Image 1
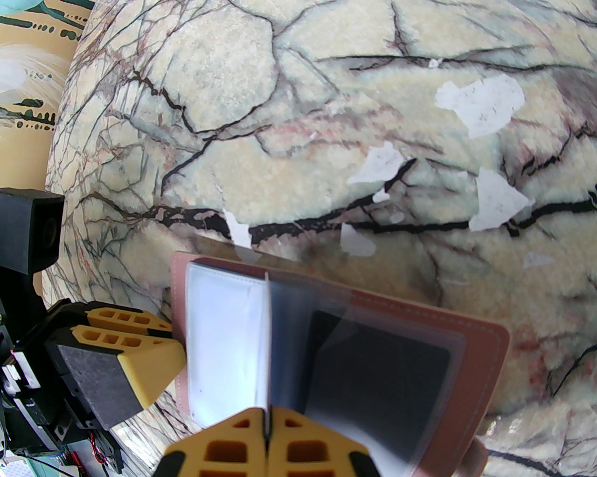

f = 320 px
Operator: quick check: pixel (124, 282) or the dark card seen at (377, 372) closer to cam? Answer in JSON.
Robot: {"value": "dark card seen at (377, 372)"}
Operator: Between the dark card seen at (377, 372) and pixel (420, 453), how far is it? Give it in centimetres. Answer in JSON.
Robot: {"value_cm": 3.4}
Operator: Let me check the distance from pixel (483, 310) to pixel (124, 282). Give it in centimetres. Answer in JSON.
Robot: {"value_cm": 23.2}
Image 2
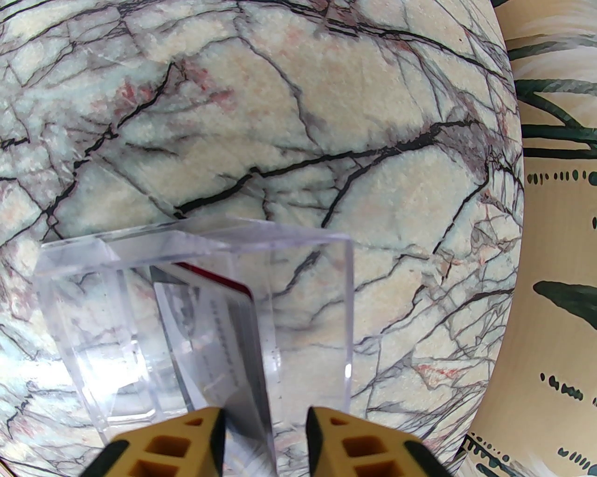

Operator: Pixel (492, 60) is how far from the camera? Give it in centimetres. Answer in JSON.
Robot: {"value_cm": 19.2}
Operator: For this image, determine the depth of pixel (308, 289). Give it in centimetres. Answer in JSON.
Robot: {"value_cm": 16.7}
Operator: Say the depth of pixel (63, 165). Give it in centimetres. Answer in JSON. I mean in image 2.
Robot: {"value_cm": 11.7}
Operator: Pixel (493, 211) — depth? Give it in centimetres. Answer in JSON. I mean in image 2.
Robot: {"value_cm": 21.4}
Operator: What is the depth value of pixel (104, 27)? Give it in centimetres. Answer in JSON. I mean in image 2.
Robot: {"value_cm": 10.8}
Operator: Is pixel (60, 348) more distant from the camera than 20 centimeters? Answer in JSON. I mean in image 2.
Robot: {"value": false}
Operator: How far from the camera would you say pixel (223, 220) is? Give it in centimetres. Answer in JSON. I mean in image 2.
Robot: {"value_cm": 14.7}
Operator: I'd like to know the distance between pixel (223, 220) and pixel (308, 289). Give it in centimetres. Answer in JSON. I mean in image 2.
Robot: {"value_cm": 5.9}
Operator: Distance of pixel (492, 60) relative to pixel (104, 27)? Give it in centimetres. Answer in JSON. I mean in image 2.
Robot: {"value_cm": 30.8}
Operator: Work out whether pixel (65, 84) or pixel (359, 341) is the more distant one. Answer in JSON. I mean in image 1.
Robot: {"value": "pixel (65, 84)"}
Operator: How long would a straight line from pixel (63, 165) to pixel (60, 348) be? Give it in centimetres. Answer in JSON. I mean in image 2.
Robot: {"value_cm": 9.4}
